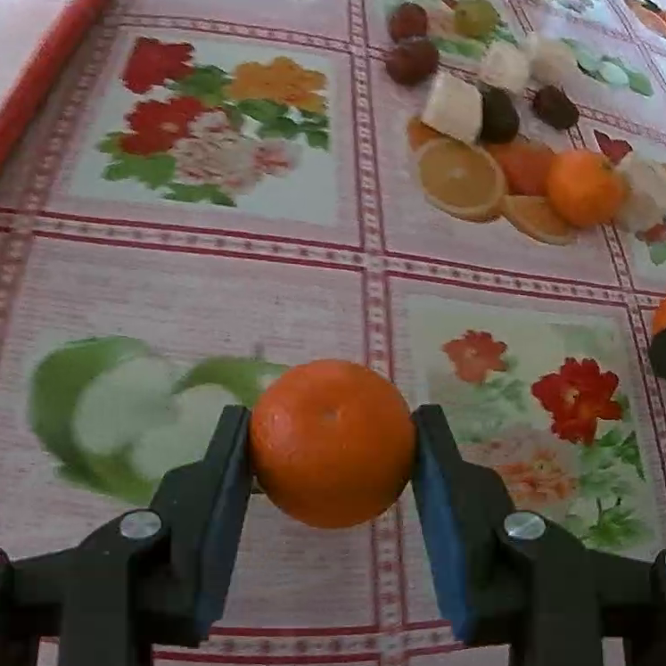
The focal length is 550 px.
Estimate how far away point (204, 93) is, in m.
0.21
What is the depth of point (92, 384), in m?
0.14
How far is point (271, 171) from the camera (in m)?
0.20
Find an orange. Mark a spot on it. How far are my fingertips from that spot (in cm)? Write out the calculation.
Where the fingertips would meet: pixel (328, 421), depth: about 13.1 cm
Orange: pixel (329, 435), depth: about 10.2 cm
Ahead = object depth - fingertip depth = 10.2 - 13.1 = -2.9 cm
Right of the fingertips: about 0.0 cm
Down from the fingertips: about -0.5 cm
Straight-line distance = sqrt(ahead^2 + right^2 + down^2) = sqrt((-2.9)^2 + 0.0^2 + (-0.5)^2) = 2.9 cm
